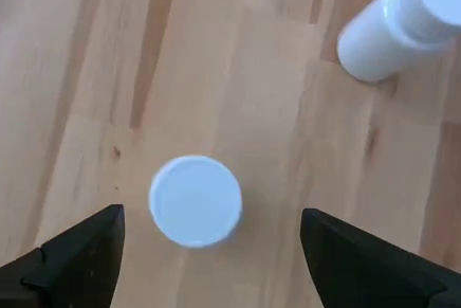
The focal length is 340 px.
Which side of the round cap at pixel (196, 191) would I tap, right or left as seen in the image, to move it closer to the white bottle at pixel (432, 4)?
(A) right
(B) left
B

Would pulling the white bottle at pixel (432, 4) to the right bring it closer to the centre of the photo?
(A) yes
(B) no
B

